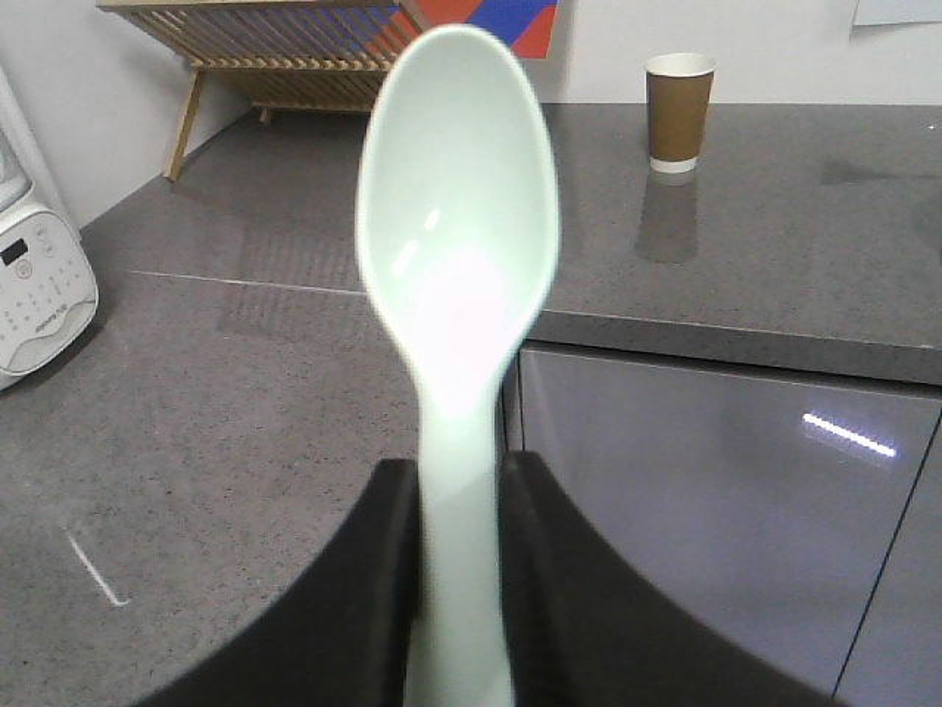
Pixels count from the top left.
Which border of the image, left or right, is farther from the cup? left
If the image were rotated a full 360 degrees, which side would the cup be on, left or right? right
